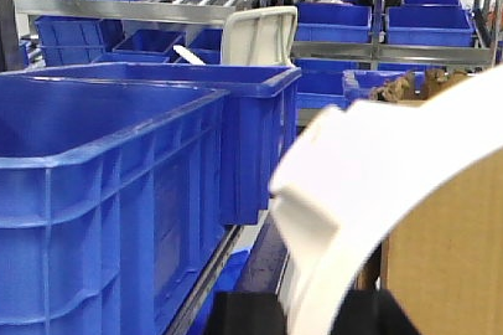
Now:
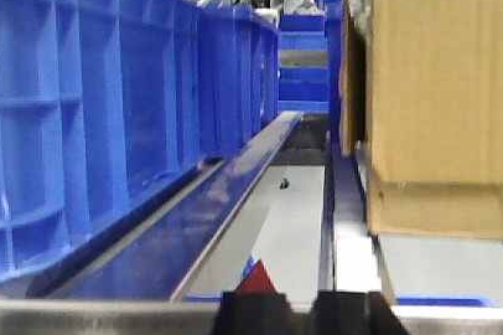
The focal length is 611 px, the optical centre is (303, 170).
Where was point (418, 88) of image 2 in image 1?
[431, 264]
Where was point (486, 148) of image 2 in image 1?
[491, 324]
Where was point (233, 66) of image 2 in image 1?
[254, 141]
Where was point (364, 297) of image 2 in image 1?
on the gripper
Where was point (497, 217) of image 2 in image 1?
out of view
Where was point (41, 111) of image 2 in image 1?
[84, 303]
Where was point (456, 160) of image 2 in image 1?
[463, 332]
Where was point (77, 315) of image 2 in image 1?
out of view
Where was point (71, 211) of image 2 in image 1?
out of view
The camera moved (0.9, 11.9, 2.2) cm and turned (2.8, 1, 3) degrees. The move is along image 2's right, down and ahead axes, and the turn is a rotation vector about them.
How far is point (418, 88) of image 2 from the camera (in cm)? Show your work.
Match in image 1: (431, 264)
Lens distortion: small
With the camera's turn undone = (431, 264) rotated by (-2.8, -1, -3) degrees = (426, 288)
Shift in y = 288 − 88 = 200 px
Pixels from centre = 288 − 170 = 118 px
Depth = (focal length × move down − pixels from centre × move ahead) / shift = (611 × 11.9 − 118 × 2.2) / 200 = (7270.9 − 259.6) / 200 = 7011.3 / 200 = 35.1 cm
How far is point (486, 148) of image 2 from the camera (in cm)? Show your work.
Match in image 1: (491, 324)
Lens distortion: small
With the camera's turn undone = (491, 324) rotated by (-2.8, -1, -3) degrees = (490, 345)
Shift in y = 345 − 148 = 197 px
Pixels from centre = 345 − 170 = 175 px
Depth = (focal length × move down − pixels from centre × move ahead) / shift = (611 × 11.9 − 175 × 2.2) / 197 = (7270.9 − 385) / 197 = 6885.9 / 197 = 35.0 cm
